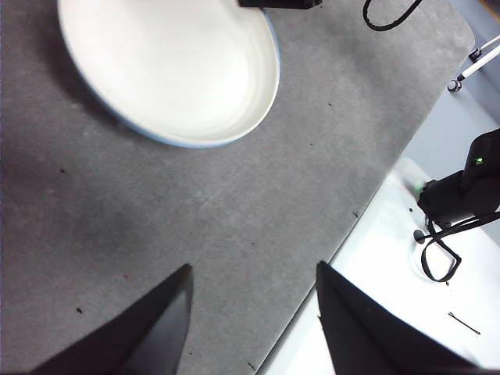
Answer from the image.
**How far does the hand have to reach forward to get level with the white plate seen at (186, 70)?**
roughly 321 mm

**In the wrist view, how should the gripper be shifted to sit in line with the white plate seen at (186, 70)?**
left: 80 mm, up: 54 mm

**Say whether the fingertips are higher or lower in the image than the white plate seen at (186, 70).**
lower

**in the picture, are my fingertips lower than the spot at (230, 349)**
no

